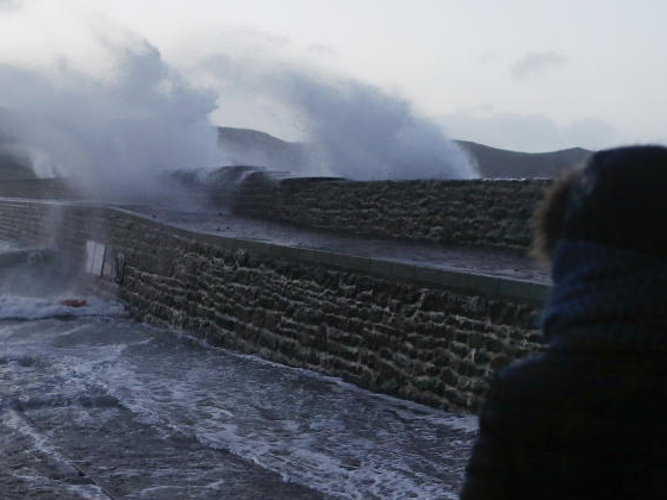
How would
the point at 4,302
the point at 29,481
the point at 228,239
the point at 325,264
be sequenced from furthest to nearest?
the point at 4,302, the point at 228,239, the point at 325,264, the point at 29,481

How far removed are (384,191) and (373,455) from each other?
7722 millimetres

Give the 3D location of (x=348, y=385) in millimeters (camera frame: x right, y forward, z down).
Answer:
(165, 9775, 1499)

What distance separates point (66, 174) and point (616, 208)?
1235 inches

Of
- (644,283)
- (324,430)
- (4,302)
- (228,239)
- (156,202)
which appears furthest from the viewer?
(156,202)

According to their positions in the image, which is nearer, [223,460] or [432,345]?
[223,460]

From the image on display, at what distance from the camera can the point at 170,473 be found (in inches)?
249

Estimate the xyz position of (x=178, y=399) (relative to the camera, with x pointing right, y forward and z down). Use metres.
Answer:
(-1.60, 9.06, 1.54)

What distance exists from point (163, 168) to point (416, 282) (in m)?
18.7

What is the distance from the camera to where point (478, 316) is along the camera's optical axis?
8.17m

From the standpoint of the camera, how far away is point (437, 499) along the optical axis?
19.2 ft

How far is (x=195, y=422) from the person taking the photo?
8.08 meters

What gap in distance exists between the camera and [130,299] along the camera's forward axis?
641 inches

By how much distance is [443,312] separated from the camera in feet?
28.2

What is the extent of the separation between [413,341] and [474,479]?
7.64 meters

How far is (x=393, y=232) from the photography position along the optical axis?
13941mm

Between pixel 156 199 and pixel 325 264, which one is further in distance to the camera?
pixel 156 199

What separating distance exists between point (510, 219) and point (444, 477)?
5.89m

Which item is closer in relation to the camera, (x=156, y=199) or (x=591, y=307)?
(x=591, y=307)

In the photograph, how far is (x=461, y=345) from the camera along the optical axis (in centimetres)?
837

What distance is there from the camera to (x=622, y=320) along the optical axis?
4.23ft

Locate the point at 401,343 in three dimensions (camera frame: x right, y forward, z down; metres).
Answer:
(0.71, 9.14, 0.97)

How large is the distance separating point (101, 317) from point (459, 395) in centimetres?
919
